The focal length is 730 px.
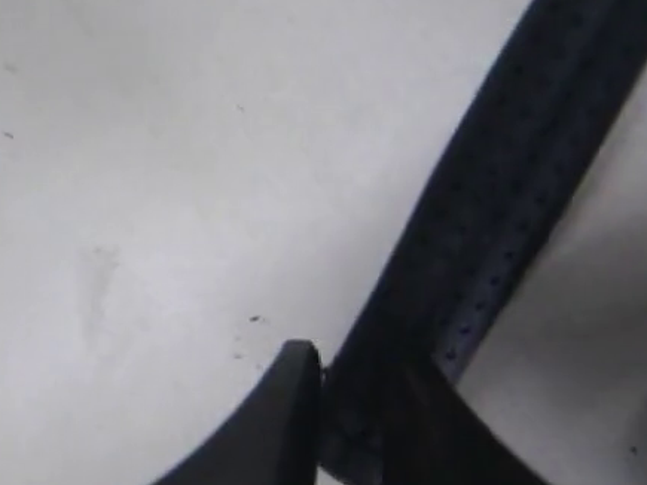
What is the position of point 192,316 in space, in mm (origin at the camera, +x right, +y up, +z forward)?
(-29, -16, 164)

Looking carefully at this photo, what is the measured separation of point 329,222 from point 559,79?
5.5 centimetres

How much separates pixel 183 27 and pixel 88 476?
10.5cm

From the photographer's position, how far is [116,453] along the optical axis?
0.17 meters

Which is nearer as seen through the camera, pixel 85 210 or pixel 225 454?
pixel 225 454

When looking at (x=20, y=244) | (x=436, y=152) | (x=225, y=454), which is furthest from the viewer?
(x=20, y=244)

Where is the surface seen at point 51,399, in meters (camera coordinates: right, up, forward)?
(-0.064, -0.037, 0.176)

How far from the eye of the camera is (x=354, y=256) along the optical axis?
152 mm

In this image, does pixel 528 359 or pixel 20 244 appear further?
pixel 20 244

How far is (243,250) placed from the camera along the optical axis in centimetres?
15.9

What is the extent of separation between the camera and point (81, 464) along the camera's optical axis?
0.576ft

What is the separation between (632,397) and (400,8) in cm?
8.7

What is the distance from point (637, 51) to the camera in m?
0.12

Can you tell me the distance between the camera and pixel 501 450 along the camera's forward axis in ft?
0.28

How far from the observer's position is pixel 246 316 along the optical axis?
160 mm

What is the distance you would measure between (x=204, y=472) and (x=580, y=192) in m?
0.09

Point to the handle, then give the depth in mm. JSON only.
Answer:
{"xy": [528, 185], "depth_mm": 122}

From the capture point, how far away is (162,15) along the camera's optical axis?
0.16 meters
